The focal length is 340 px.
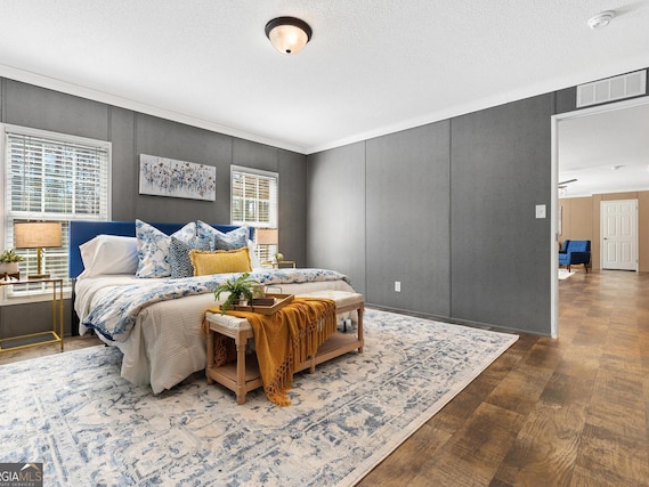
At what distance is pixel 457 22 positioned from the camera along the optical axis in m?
2.40

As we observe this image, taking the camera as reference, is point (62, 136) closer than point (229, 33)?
No

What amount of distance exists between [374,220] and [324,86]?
206cm

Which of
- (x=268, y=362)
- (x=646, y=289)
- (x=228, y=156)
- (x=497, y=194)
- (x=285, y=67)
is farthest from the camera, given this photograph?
(x=646, y=289)

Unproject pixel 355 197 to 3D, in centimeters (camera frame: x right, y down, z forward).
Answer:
(48, -70, 515)

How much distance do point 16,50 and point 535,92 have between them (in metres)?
4.76

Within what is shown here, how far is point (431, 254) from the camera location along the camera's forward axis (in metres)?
4.29

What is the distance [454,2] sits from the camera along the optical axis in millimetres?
2203

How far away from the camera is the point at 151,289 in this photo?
228 centimetres

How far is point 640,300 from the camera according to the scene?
5134mm

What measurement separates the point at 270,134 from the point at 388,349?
11.8 feet

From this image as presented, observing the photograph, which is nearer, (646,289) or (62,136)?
(62,136)

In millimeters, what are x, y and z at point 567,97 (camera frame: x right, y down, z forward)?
(2386, -1432, 3235)

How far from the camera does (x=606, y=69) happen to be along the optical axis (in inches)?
118

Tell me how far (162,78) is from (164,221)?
64.4 inches

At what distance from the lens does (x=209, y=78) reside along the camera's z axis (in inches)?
131

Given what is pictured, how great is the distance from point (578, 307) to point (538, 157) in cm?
264

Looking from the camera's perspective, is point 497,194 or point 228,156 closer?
point 497,194

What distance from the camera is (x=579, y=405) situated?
1966mm

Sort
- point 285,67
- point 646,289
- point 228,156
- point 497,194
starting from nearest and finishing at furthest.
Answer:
point 285,67
point 497,194
point 228,156
point 646,289

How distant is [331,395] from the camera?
2.11 metres

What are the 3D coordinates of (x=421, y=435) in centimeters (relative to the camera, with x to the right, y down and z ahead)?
(49, 97, 170)

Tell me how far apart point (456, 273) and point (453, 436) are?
2.63m
